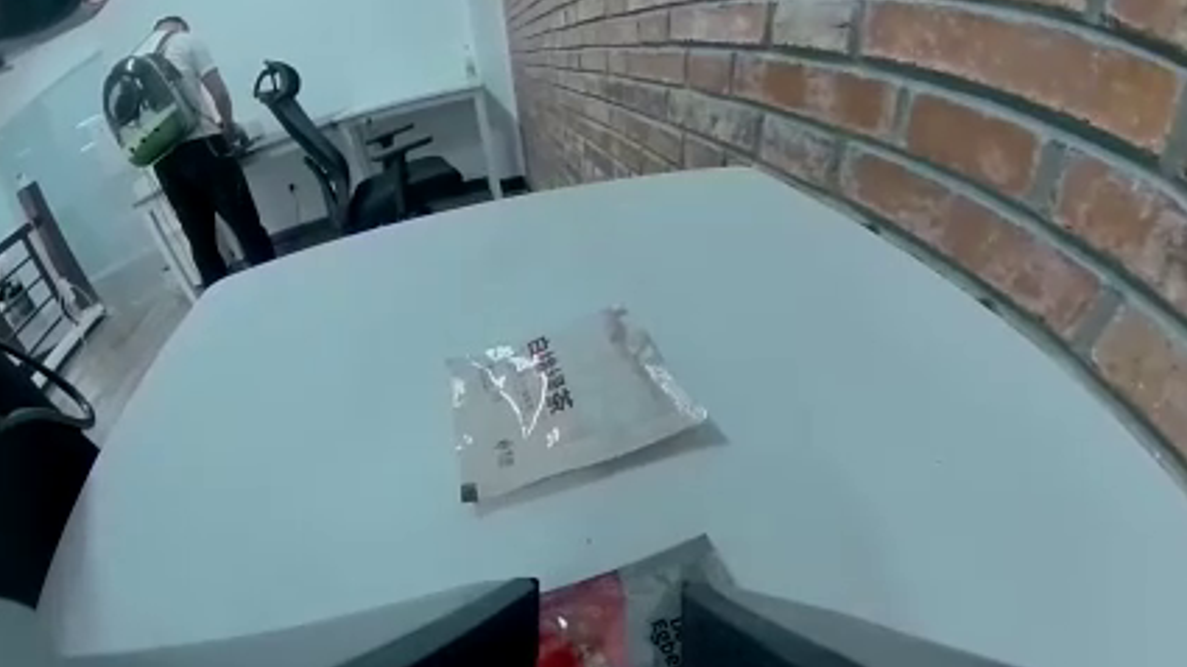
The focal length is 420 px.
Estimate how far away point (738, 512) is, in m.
0.141
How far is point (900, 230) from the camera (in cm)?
27.6
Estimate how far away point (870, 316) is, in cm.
21.9
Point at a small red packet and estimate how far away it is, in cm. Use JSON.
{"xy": [607, 648], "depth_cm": 11.1}
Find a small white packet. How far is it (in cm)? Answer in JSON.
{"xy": [582, 394], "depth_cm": 17.4}
